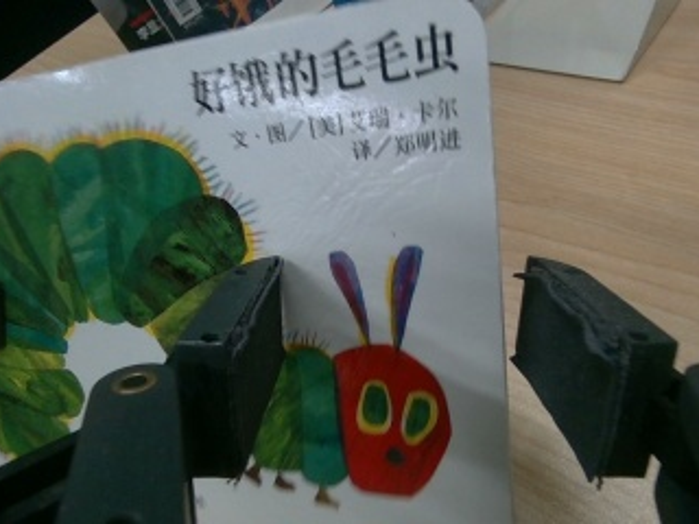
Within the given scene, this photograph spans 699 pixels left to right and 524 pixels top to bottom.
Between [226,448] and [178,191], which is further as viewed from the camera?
[178,191]

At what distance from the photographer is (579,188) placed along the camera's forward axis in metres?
0.177

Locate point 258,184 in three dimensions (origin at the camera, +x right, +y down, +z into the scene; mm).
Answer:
(-20, -17, 104)

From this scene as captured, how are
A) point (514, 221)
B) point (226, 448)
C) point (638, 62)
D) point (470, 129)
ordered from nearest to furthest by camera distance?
1. point (226, 448)
2. point (470, 129)
3. point (514, 221)
4. point (638, 62)

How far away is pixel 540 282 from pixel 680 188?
116 mm

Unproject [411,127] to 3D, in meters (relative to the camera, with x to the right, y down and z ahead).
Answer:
(0.012, -0.026, 0.093)

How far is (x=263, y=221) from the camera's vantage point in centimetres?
10.5

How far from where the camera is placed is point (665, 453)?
0.214 ft

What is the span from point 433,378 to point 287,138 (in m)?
0.061

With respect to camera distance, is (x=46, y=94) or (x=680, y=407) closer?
(x=680, y=407)

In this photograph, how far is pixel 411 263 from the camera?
10.0cm

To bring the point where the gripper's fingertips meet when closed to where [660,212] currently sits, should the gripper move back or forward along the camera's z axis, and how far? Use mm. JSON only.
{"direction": "forward", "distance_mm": 49}

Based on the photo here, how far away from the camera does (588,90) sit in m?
0.207

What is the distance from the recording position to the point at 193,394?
0.062 metres

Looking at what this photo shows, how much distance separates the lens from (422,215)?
0.319 ft

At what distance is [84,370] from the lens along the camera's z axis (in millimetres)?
130

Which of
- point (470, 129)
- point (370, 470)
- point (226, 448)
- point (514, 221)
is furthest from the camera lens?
point (514, 221)

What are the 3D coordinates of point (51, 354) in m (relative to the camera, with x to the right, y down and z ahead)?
(-0.081, 0.025, 0.131)

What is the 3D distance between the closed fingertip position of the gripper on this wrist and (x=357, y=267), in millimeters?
14

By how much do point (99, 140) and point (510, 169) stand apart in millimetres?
151

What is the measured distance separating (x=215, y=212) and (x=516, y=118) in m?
0.156

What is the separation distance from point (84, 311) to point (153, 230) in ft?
0.106

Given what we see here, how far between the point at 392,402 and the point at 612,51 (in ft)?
0.658

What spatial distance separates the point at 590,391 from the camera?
73 millimetres

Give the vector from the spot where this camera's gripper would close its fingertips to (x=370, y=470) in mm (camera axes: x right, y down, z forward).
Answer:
(-7, 45, 3)

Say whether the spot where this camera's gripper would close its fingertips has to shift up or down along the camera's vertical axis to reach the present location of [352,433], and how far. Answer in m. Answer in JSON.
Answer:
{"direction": "down", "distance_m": 0.035}
